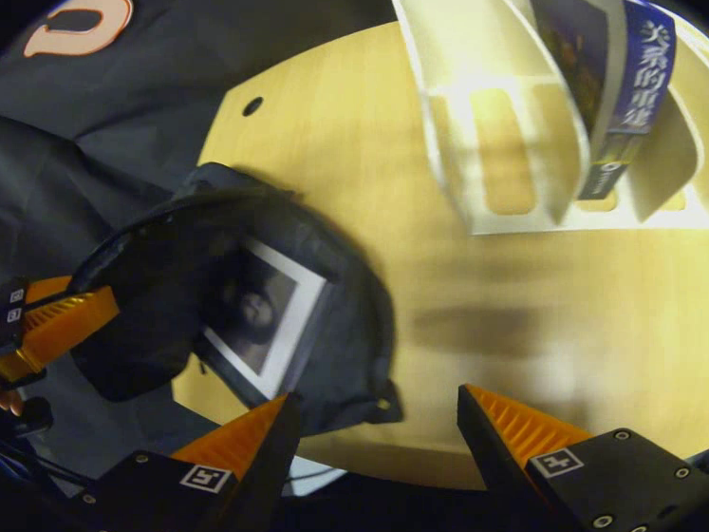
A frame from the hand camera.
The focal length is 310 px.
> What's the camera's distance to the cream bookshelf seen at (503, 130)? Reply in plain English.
The depth is 26.0 cm.
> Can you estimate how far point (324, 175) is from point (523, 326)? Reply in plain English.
roughly 29.8 cm
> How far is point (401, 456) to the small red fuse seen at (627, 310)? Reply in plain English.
This image doesn't seem to have a small red fuse in it.
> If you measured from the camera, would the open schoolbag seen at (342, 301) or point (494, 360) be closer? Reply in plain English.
point (494, 360)
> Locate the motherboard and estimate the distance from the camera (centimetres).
No motherboard in view, so I can't say.
